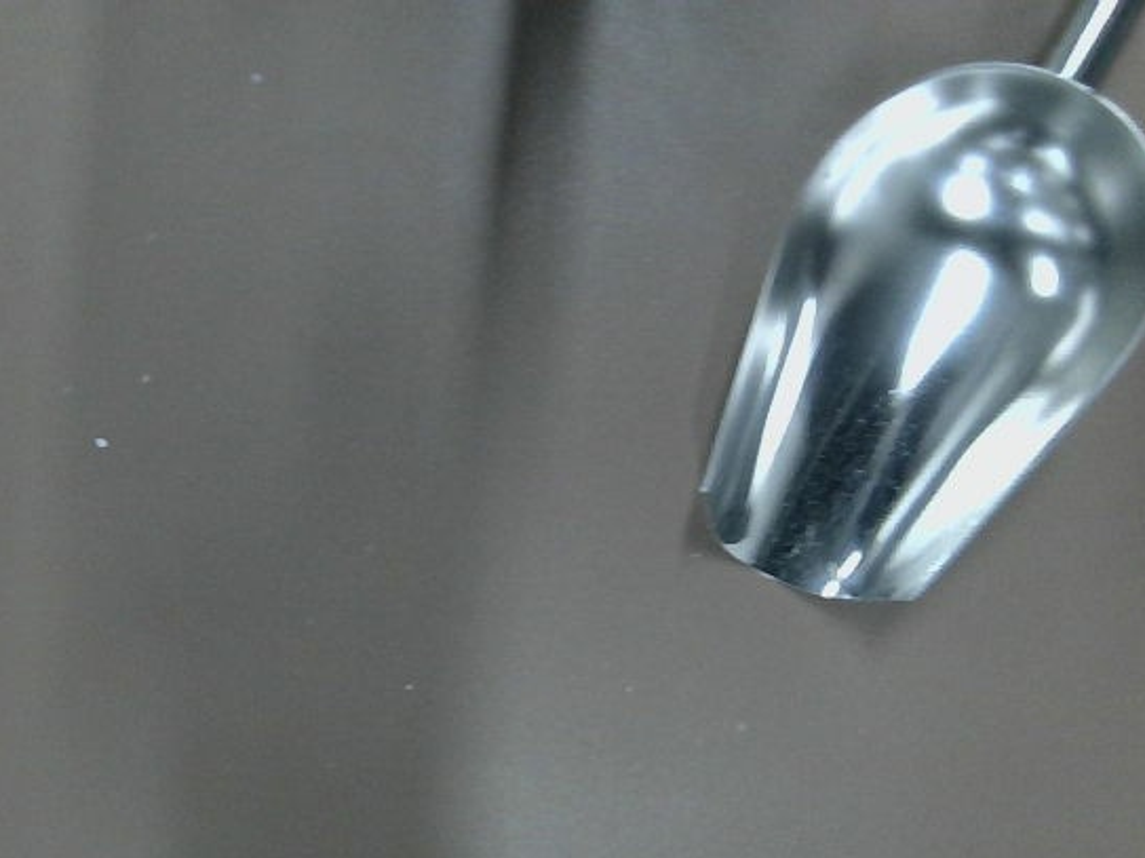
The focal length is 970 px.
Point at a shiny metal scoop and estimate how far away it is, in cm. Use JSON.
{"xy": [968, 275], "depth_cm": 26.5}
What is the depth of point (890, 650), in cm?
29.4
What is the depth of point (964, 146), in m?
0.260
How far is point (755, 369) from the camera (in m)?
0.273
